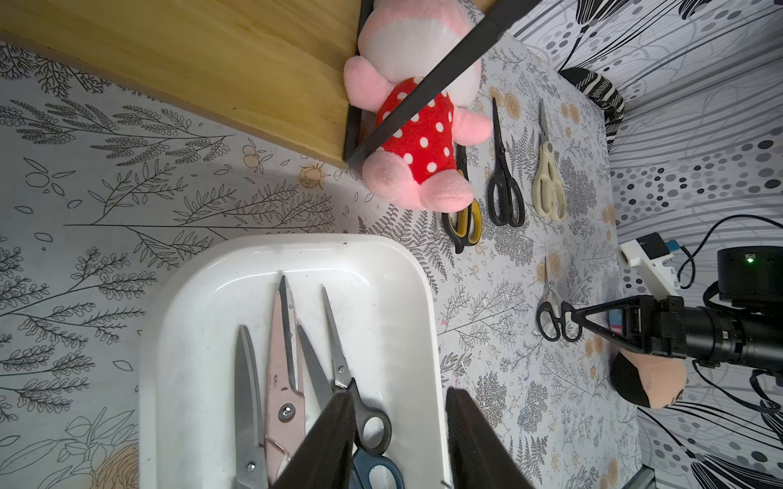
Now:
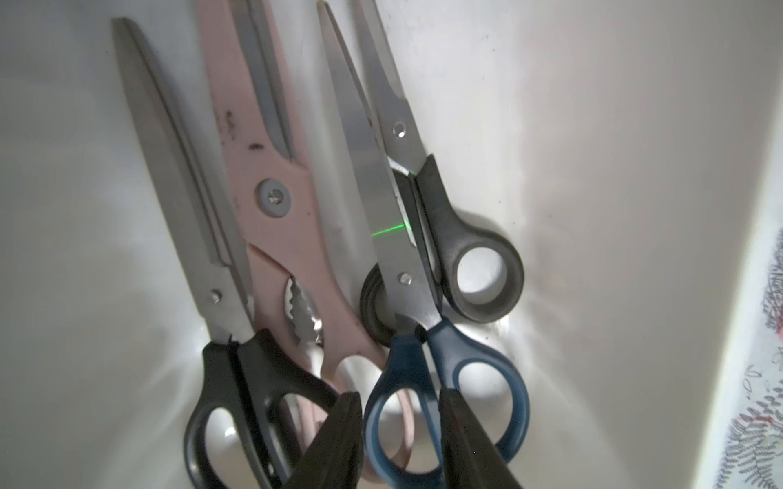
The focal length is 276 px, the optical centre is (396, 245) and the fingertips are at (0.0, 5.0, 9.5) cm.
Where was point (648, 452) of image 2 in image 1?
out of view
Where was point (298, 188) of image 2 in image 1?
[299, 405]
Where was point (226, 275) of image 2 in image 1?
[260, 452]
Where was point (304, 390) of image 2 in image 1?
out of view
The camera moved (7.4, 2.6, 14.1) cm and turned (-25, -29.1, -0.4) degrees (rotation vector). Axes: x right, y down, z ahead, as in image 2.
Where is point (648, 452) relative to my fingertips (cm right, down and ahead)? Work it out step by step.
Same point in image 1: out of view, so can't triangulate
Estimated depth ≈ 7.7 cm
Right of the camera ≈ 7.1 cm
Down from the camera ≈ 5.5 cm
Offset = (right, down, depth) - fingertips = (7.1, 5.5, 7.7) - (0.0, 5.0, 9.5) = (7.1, 0.5, -1.8) cm
Between the fingers? no
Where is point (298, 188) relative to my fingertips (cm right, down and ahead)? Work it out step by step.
Same point in image 1: (299, 405)
Lens distortion: small
Without the rotation = (299, 405) rotated by (25, 29.1, 0.4) degrees = (448, 265)
Disparity in x = 448 - 298 = 150 px
Pixels from centre = 448 - 396 = 52 px
Depth = (focal length × move right - pixels from centre × move ahead) / disparity = (276 × 7.4 - 52 × 14.1) / 150 = (2042.4 - 733.2) / 150 = 1309.2 / 150 = 8.7 cm
Right of the camera = (x - centre x) × depth / focal length = (298 - 396) × 8.7 / 276 = -3.1 cm
Down from the camera = (y - centre y) × depth / focal length = (188 - 245) × 8.7 / 276 = -1.8 cm
Offset = (right, down, depth) - fingertips = (-3.1, -1.8, 8.7) - (0.0, 5.0, 9.5) = (-3.1, -6.8, -0.8) cm
Between the fingers? no
